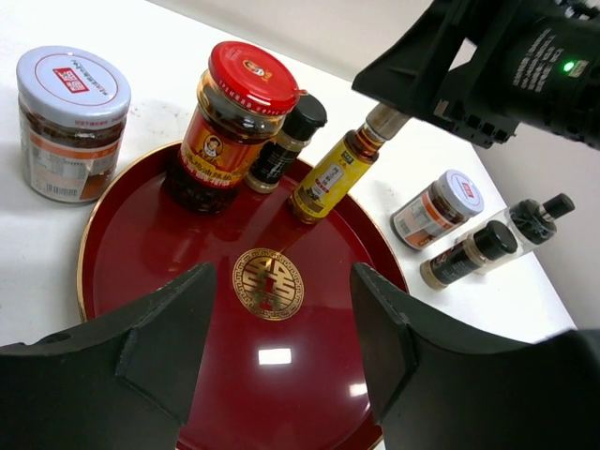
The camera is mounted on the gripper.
Input: What's the depth to the white-lidded jar located at x=73, y=94? Measure in centimeters. Return JSON.
Output: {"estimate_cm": 21.7}
Input: Can you estimate how far the black-capped bottle located at x=307, y=117 is from the red-capped jar located at x=248, y=91? Measure in centimeters. Return JSON.
Output: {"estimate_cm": 8.6}
Input: Estimate the actual length of the white-lidded jar located at x=73, y=94. Measure in centimeters. Return JSON.
Output: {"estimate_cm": 10.5}
